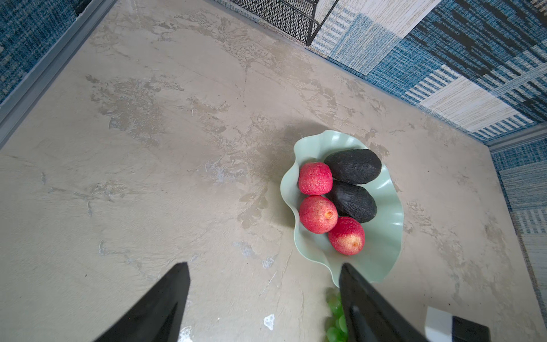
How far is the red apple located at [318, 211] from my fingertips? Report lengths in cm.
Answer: 21.5 cm.
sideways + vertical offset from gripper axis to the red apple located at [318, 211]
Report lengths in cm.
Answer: 8.5 cm right, 10.2 cm down.
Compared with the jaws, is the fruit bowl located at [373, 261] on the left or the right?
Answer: Right.
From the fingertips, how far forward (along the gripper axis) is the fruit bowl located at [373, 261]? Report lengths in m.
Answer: 0.149 m.
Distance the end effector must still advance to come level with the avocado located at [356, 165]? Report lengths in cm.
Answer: 22.3 cm.
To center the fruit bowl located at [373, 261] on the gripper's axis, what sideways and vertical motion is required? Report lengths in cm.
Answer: 18.1 cm right, 18.3 cm down.
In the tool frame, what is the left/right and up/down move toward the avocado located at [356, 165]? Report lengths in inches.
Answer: 6.2 in right, 2.2 in down.
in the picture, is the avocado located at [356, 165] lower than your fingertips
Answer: No.
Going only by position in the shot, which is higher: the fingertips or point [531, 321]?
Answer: The fingertips.
